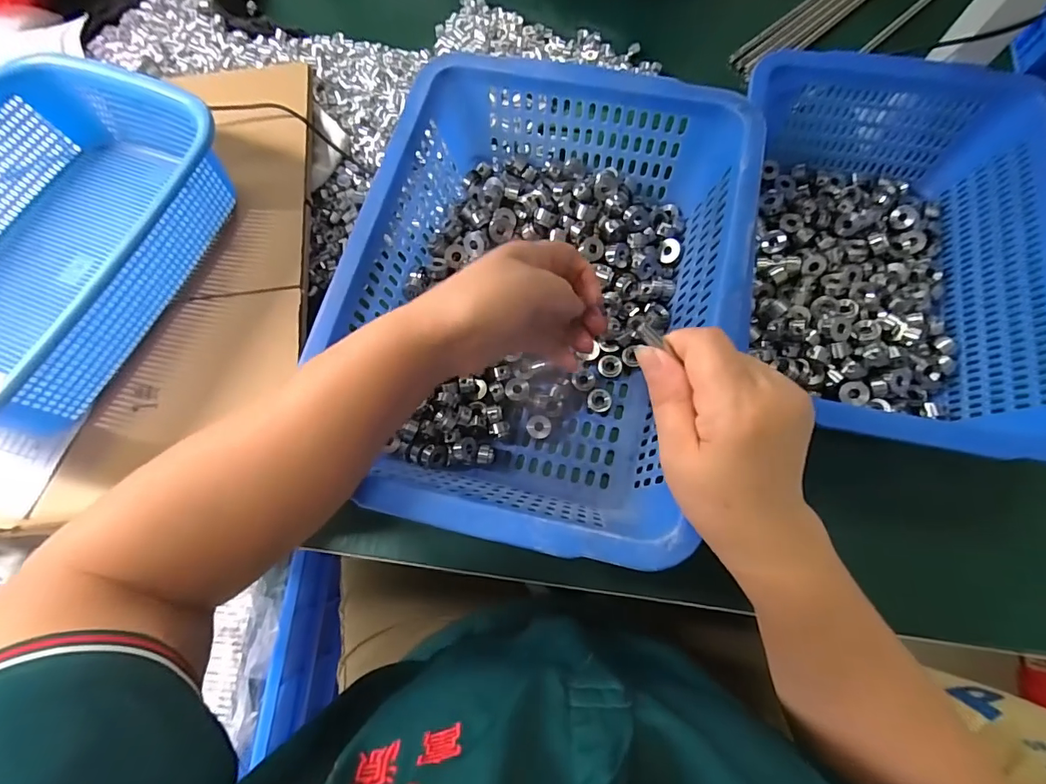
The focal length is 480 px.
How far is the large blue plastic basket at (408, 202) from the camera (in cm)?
37.5
